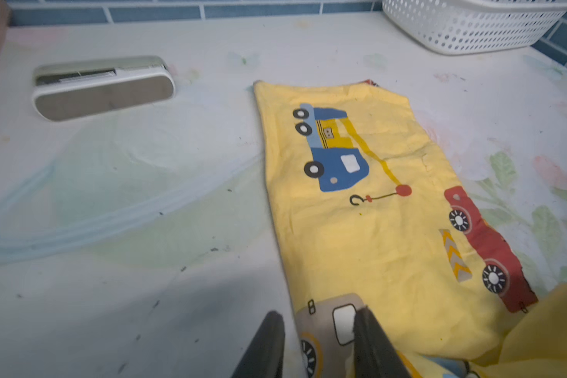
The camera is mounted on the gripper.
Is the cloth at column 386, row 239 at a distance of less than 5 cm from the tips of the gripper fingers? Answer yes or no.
no
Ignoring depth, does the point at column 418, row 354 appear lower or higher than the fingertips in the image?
lower
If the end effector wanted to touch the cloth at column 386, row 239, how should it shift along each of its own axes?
5.1 cm right, 4.5 cm down and 8.7 cm forward
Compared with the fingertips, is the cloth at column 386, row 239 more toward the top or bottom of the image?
top
